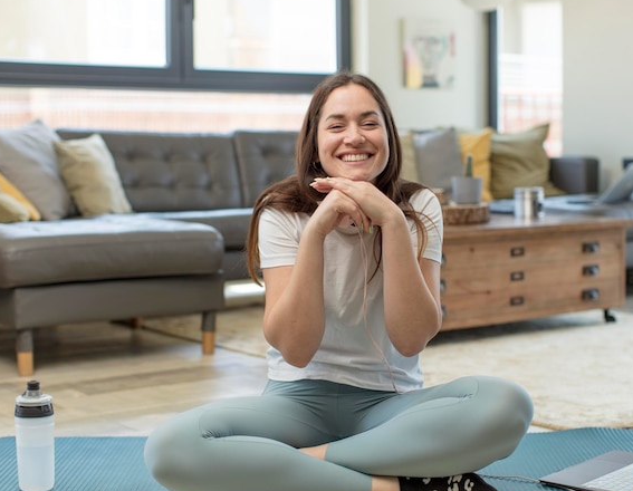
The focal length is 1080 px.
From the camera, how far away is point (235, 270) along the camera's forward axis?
16.0 ft

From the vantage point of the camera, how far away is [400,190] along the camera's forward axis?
2282 mm

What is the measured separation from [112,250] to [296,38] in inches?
132

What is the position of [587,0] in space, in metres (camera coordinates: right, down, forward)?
(1.75, -1.58, 6.95)

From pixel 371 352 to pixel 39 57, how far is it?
4.15m

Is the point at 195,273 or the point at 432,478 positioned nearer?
the point at 432,478

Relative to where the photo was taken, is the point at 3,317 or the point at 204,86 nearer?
the point at 3,317

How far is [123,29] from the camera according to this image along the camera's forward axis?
20.1 ft

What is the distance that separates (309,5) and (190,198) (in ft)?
6.64

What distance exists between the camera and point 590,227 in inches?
180

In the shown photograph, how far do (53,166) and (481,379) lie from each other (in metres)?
3.15

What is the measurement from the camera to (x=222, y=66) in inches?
255

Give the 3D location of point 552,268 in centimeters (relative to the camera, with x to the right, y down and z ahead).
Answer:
(98, 10, 448)

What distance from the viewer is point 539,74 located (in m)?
7.61

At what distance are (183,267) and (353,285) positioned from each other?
182cm

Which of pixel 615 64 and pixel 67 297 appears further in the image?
pixel 615 64

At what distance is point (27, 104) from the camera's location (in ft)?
19.6

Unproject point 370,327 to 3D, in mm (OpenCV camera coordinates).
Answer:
(110, 168, 2209)

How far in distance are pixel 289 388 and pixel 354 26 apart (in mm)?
5063

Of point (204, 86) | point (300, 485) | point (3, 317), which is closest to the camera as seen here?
point (300, 485)

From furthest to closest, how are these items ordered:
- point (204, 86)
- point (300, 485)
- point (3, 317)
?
point (204, 86) → point (3, 317) → point (300, 485)

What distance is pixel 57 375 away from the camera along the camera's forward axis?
12.1ft

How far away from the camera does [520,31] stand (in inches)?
298
